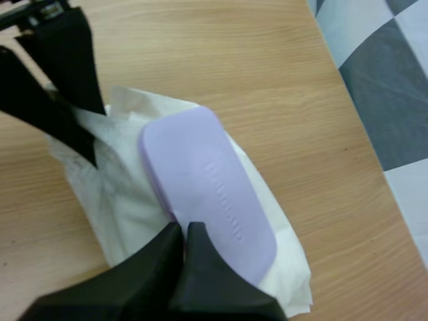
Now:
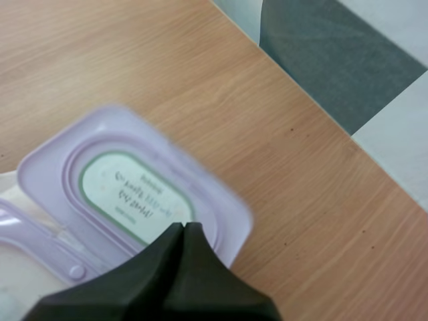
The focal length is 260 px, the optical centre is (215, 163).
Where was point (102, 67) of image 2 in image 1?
[225, 40]
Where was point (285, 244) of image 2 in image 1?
[319, 227]
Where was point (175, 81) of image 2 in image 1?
[275, 76]
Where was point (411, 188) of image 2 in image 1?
[412, 225]
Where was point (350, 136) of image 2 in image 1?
[383, 171]
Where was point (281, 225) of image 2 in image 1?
[320, 213]
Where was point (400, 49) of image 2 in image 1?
out of view
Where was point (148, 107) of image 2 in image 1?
[251, 87]
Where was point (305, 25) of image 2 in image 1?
[389, 76]
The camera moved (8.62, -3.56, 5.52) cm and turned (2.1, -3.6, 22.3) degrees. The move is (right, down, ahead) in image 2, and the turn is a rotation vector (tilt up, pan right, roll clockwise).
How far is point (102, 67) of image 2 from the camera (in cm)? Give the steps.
Match in image 1: (225, 40)
Lens distortion: small
With the camera's turn undone = (225, 40) rotated by (-2.1, 3.6, -22.3) degrees = (196, 54)
Disparity in x = 196 - 102 = 94 px
Pixels from centre = 196 - 215 = -19 px
Depth = (focal length * move right - pixels from centre * move ahead) / disparity = (260 * 8.62 - (-19) * 5.52) / 94 = (2241.2 - (-104.88)) / 94 = 2346.08 / 94 = 25.0 cm
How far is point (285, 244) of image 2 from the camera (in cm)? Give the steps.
Match in image 1: (319, 227)
Lens distortion: small
With the camera's turn undone = (319, 227) rotated by (-2.1, 3.6, -22.3) degrees = (358, 190)
Disparity in x = 358 - 285 = 73 px
Pixels from centre = 358 - 215 = 143 px
Depth = (focal length * move right - pixels from centre * move ahead) / disparity = (260 * 8.62 - 143 * 5.52) / 73 = (2241.2 - 789.36) / 73 = 1451.84 / 73 = 19.9 cm
